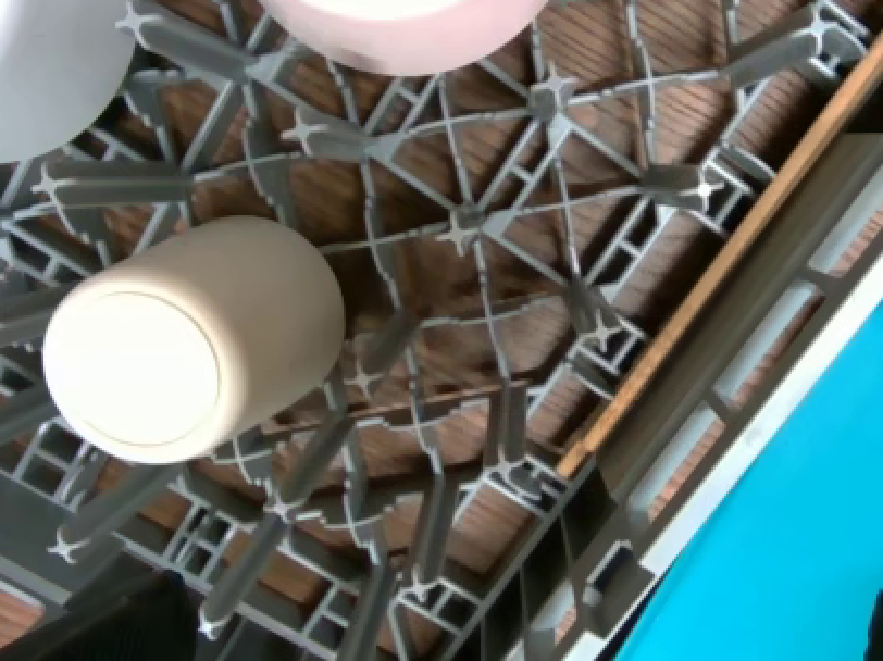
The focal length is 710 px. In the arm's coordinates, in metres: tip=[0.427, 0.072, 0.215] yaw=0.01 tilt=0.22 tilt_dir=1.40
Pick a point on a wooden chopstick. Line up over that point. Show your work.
Wooden chopstick: at (751, 229)
Spot straight below the gripper: (512, 324)
Gap right in the image: about 0.092 m
Gap up in the image: about 0.042 m
Image right, in the arm's axes = (cos(yaw), sin(yaw)) = (cos(0.01), sin(0.01)) = (1.000, 0.010)
Image up, in the arm's axes = (-sin(yaw), cos(yaw)) = (-0.010, 1.000)
Move = gap right * image right + gap up * image up = 0.092 * (1.000, 0.010) + 0.042 * (-0.010, 1.000) = (0.092, 0.043) m
New position = tip + move = (0.427, 0.072) + (0.092, 0.043) = (0.519, 0.115) m
Length of the move = sqrt(0.092^2 + 0.043^2) = 0.102 m
Already lined up (within 0.02 m)? 0.102 >= 0.02, so no
